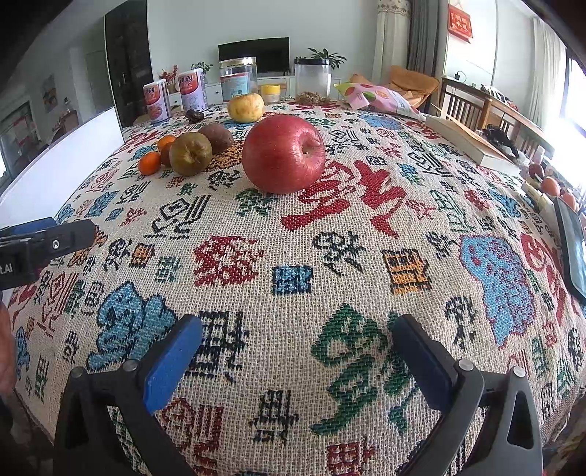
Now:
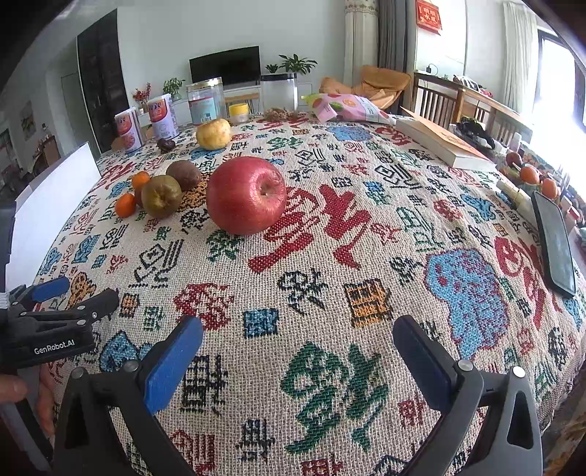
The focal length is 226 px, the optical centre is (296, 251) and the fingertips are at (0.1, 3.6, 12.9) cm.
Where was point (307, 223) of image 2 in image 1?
[343, 191]
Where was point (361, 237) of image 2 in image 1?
[397, 209]
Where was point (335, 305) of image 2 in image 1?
[374, 269]
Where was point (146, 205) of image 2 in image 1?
[174, 160]
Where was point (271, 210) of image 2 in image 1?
[311, 169]
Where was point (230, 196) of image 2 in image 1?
[271, 149]
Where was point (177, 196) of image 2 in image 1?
[208, 154]
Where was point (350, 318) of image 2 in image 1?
[389, 284]
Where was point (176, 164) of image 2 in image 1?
[208, 127]
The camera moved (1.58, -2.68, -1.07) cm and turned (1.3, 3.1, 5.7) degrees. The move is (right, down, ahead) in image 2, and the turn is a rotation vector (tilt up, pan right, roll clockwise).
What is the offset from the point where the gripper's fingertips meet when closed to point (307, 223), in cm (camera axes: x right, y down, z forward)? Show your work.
Match in image 1: (343, 191)
Lens distortion: too large to triangulate
Depth: about 20.6 cm
Right of the camera = (x - centre x) * depth / focal length = (307 - 296) * 20.6 / 226 = 1.0 cm
Down from the camera = (y - centre y) * depth / focal length = (223 - 251) * 20.6 / 226 = -2.6 cm
Offset = (right, down, depth) - fingertips = (1.0, -2.6, 20.6) - (0.1, 3.6, 12.9) = (0.9, -6.2, 7.7) cm
Between the fingers? no
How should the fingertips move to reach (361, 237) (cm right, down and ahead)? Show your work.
Match in image 1: (397, 209)
Lens distortion: too large to triangulate
Depth: about 19.1 cm
Right of the camera: about 5.7 cm
Down from the camera: about -1.3 cm
Offset = (right, down, depth) - fingertips = (5.7, -1.3, 19.1) - (0.1, 3.6, 12.9) = (5.6, -4.9, 6.2) cm
Between the fingers? no
